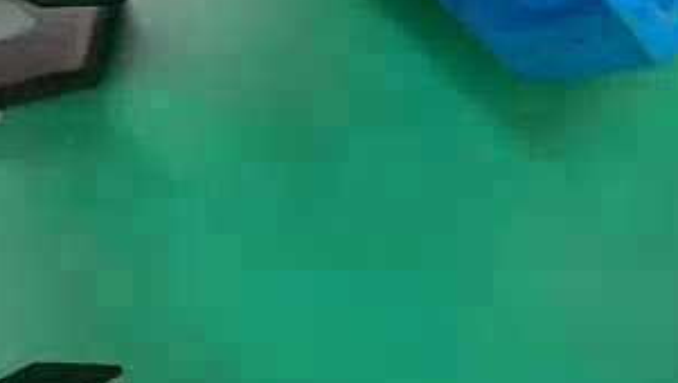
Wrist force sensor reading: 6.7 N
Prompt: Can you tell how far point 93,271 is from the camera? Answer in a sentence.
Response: The camera is 25.8 cm from point 93,271.

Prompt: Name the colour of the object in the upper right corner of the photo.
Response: The object in the upper right corner is blue.

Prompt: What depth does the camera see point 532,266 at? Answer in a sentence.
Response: I'd estimate 35.1 cm.

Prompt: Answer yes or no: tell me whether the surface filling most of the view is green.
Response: Yes, it is green.

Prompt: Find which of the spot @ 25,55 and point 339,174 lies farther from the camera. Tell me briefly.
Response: Looks like point 339,174.

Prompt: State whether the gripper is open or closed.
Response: The gripper is open.

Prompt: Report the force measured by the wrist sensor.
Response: The wrist force sensor reads 6.7 N.

